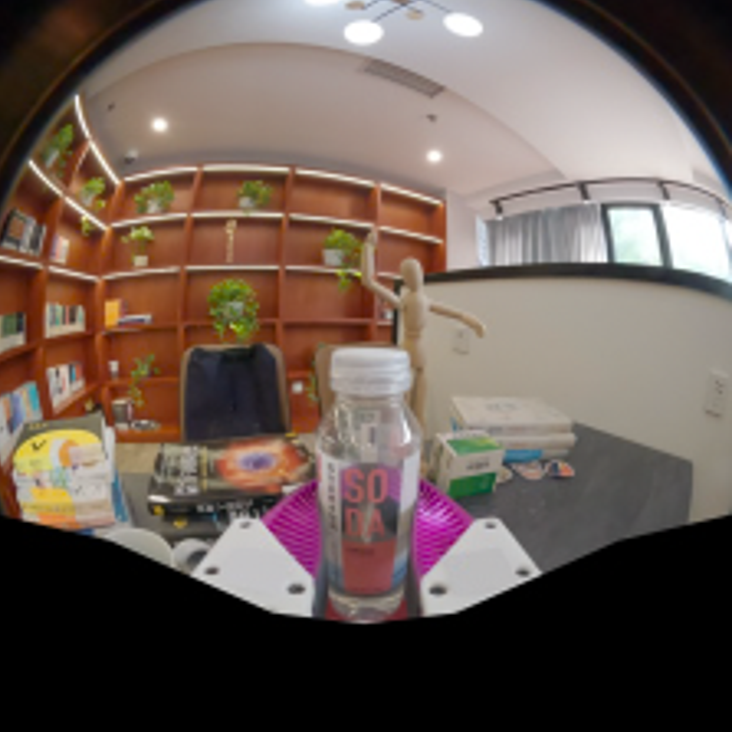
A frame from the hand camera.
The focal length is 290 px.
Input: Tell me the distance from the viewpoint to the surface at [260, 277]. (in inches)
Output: About 87 in.
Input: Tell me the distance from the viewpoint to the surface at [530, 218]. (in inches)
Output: About 93 in.
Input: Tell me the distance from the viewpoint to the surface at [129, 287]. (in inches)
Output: About 68 in.
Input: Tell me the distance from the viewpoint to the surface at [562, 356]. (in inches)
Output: About 27 in.
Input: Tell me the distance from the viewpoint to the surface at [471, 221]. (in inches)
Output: About 114 in.
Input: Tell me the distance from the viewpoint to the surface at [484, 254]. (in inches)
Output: About 39 in.
